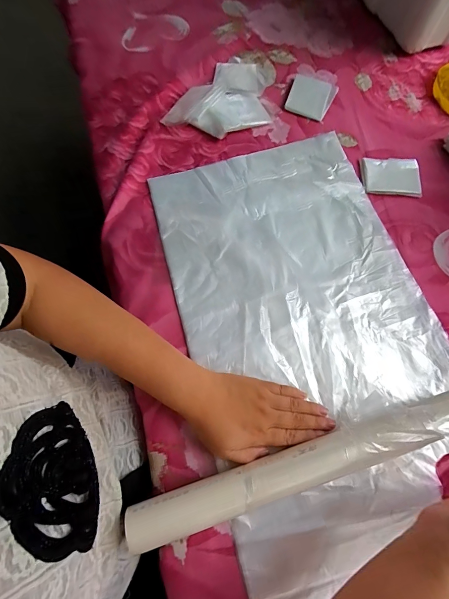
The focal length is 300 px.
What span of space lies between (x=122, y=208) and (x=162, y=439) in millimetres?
319

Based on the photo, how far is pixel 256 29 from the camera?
554mm

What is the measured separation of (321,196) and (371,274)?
5.22 inches

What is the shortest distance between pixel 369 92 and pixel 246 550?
673 millimetres

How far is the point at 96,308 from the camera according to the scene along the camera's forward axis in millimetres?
294

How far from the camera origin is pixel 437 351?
365 mm

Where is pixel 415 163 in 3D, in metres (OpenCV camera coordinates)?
(0.288, -0.206, 0.460)

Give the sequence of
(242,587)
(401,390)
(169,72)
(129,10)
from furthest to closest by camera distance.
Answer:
(129,10) > (169,72) > (401,390) > (242,587)

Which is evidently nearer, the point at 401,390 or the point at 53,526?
the point at 53,526

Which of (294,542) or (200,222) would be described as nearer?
(294,542)

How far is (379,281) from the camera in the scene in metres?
0.40

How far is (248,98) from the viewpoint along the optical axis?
0.49m

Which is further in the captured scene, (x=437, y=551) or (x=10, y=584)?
(x=437, y=551)

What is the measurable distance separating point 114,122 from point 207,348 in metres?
0.41

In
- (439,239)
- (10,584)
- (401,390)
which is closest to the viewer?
(10,584)

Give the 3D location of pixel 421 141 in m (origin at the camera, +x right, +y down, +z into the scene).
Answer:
(0.310, -0.249, 0.480)

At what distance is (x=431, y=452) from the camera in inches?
12.91

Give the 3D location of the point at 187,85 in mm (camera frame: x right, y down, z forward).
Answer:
(-62, -357, 506)

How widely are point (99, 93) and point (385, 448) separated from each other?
67.5 centimetres

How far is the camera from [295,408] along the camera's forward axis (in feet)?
1.10

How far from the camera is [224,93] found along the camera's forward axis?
481 millimetres

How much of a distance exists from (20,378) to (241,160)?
406mm

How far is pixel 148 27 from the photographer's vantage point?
1.935 feet
